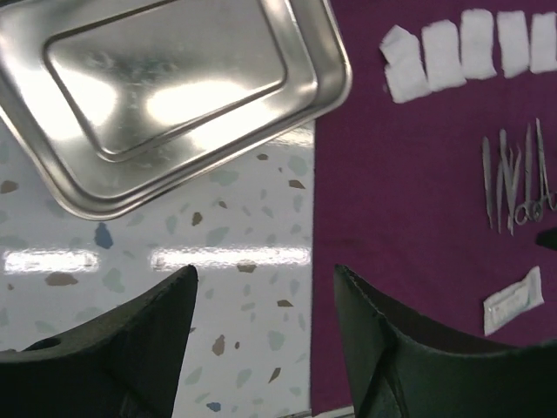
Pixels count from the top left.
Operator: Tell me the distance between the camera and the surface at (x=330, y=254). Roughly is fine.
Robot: approximately 348 millimetres
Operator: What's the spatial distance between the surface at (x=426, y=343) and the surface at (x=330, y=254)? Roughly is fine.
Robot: approximately 284 millimetres
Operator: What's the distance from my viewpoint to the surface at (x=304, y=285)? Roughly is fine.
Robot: approximately 343 millimetres
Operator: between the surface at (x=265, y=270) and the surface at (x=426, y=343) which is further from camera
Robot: the surface at (x=265, y=270)
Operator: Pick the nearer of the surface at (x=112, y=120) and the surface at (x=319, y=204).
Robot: the surface at (x=112, y=120)
